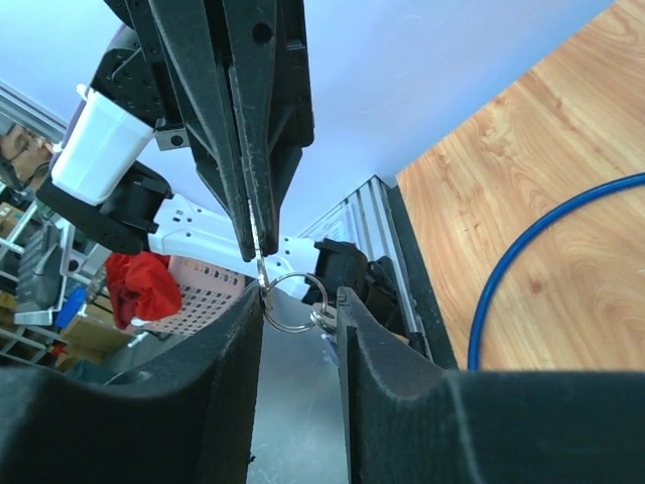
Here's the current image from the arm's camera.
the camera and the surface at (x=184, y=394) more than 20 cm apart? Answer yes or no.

no

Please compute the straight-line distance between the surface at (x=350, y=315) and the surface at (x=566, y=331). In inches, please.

around 15.5 in

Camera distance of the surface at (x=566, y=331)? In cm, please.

around 42.5 cm

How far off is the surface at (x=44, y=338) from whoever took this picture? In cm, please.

around 430.0 cm

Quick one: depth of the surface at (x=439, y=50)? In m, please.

around 0.669 m

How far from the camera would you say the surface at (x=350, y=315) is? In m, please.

around 0.115 m

